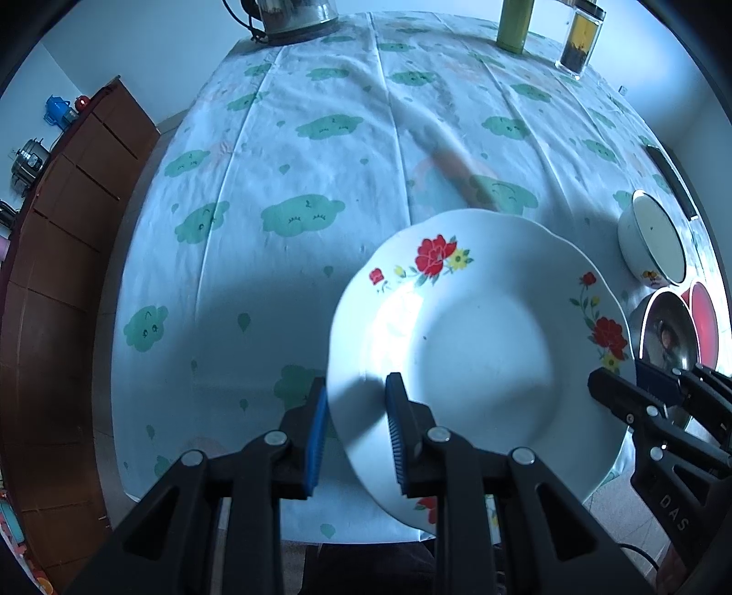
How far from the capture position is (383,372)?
13.0 centimetres

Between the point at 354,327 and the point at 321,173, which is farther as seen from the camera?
the point at 321,173

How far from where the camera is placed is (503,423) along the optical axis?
0.13 meters

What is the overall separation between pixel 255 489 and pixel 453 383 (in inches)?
4.48

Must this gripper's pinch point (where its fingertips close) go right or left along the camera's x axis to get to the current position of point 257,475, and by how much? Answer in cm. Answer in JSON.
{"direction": "left", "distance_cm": 2.5}

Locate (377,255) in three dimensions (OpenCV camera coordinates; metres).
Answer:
(0.009, -0.028, 0.134)

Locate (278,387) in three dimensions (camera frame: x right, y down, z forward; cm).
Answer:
(-5.7, 5.3, 19.1)

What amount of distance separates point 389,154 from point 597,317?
22.0cm

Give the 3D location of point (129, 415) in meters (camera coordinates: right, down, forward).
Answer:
(-0.227, 0.102, 0.194)

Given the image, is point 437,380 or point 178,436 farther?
point 178,436

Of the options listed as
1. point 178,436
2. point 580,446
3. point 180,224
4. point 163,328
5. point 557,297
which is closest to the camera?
point 580,446

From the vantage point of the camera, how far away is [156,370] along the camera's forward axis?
0.20m

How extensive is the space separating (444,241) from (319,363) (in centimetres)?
11.5

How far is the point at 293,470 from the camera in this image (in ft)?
0.22

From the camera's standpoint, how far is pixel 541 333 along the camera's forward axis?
14.2 centimetres

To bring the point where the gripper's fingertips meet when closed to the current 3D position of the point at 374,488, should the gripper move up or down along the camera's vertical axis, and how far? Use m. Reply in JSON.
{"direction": "down", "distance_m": 0.037}

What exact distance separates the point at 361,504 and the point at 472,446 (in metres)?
0.14

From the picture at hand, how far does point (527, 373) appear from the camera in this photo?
138 mm

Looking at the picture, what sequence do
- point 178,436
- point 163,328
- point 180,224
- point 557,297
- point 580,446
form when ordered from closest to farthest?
point 580,446, point 557,297, point 178,436, point 163,328, point 180,224

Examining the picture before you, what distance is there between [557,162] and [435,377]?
0.923 feet

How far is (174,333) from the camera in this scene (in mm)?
209

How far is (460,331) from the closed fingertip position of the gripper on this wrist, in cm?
6.4

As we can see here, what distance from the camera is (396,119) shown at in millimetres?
246

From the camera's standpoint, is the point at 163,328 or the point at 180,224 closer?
the point at 163,328

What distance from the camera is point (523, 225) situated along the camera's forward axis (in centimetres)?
13.9

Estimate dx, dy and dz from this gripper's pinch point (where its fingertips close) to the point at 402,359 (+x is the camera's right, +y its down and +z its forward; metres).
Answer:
(0.023, -0.012, 0.009)

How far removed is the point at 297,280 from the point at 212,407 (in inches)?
4.80
